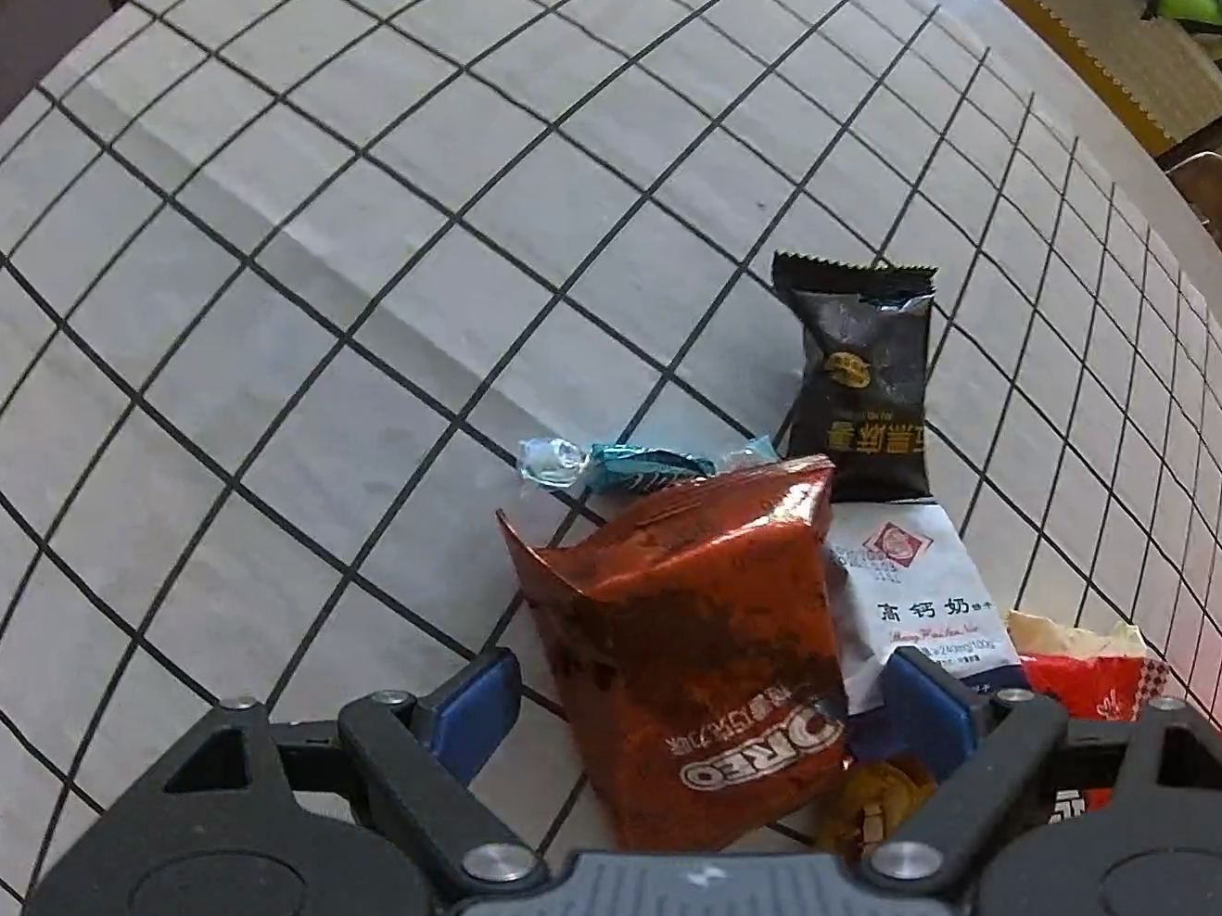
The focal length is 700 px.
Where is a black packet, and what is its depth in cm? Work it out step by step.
Location: (858, 408)
Opposite edges: (847, 501), (853, 266)
Apparent span = sqrt((853 - 847)^2 + (501 - 266)^2) = 235 px
Physical span ≈ 6.9 cm
Distance from the camera = focal length * physical span / apparent span = 700 * 6.9 / 235 = 20.6 cm
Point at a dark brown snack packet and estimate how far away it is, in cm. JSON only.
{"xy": [688, 634], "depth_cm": 14.3}
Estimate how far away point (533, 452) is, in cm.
17.7
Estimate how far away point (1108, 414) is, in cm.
29.2
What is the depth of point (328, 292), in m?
0.162
